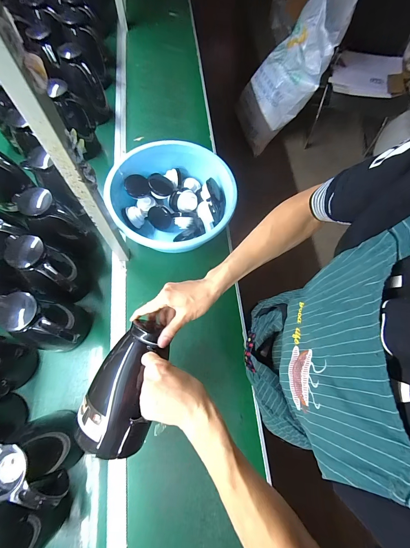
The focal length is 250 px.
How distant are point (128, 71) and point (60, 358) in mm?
1183

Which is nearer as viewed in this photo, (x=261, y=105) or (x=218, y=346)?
(x=218, y=346)

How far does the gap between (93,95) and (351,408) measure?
1142 mm

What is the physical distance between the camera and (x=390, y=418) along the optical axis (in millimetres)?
198

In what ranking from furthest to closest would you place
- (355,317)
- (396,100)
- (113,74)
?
(396,100) → (113,74) → (355,317)

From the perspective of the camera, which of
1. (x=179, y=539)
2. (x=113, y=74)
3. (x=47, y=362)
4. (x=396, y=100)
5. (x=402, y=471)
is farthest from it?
(x=396, y=100)

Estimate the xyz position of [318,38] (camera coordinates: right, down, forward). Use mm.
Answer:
(685, -1423, 1497)

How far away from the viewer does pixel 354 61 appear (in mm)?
1680

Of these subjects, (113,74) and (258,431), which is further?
(113,74)

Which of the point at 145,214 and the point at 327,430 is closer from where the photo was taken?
the point at 327,430

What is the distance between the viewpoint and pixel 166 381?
344 millimetres

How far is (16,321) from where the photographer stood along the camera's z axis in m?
0.48

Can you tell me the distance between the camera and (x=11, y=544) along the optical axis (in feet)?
1.43

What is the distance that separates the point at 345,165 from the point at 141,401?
93.92 inches

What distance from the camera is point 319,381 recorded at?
11.55 inches

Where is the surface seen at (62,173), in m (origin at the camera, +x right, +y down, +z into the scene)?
(-0.240, -0.169, 0.417)

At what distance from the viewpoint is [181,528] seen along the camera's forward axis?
55.5cm

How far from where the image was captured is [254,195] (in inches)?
90.03

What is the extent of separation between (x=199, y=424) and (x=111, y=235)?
0.47 m

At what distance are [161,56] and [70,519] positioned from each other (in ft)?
5.52

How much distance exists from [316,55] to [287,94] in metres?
0.24

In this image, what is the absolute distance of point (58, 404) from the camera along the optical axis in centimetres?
63.1

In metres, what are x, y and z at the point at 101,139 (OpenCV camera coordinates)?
(-0.401, -0.522, 0.961)
